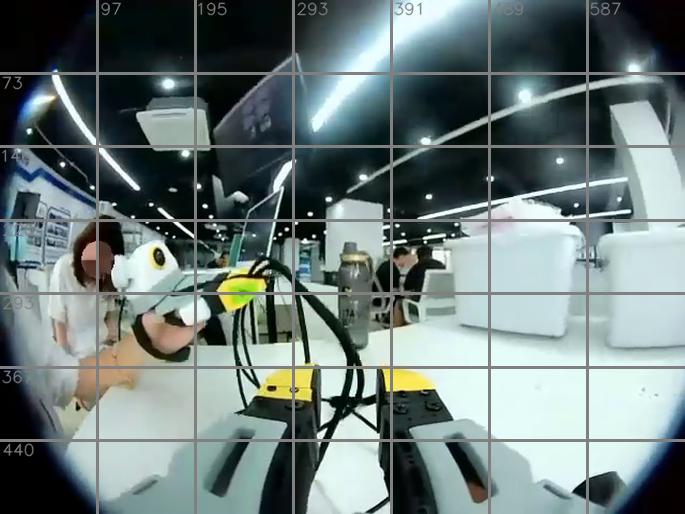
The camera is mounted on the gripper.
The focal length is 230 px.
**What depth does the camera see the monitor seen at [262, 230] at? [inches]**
roughly 26.7 inches

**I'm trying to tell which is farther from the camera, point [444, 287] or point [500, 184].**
point [500, 184]

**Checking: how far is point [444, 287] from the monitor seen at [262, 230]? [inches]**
roughly 78.9 inches

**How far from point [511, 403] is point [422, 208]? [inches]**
roughly 232.3 inches

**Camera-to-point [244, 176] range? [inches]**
roughly 30.6 inches

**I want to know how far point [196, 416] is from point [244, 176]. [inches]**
roughly 32.6 inches

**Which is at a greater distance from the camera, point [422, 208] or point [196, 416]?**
point [422, 208]

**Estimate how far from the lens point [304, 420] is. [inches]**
roughly 2.3 inches

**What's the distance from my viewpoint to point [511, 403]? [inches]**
roughly 7.9 inches

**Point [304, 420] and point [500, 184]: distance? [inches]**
roughly 208.1 inches

